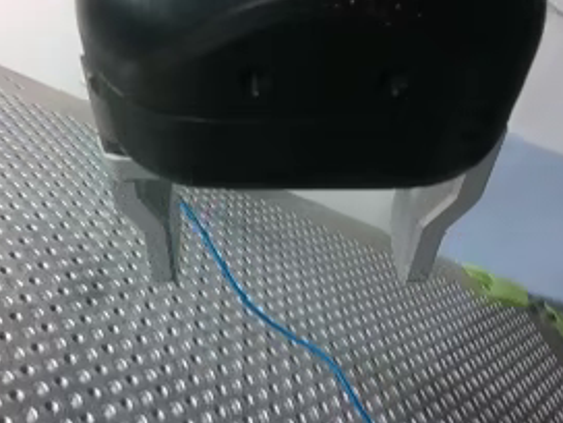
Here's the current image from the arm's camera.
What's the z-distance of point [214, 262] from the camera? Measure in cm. 55.3 cm.
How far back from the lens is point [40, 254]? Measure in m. 0.446 m.
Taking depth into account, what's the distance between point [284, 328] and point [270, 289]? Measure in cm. 5.3 cm.
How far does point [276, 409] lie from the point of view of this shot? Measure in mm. 427 mm.
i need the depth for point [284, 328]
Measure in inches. 20.3 in.
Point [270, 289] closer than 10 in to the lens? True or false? False.
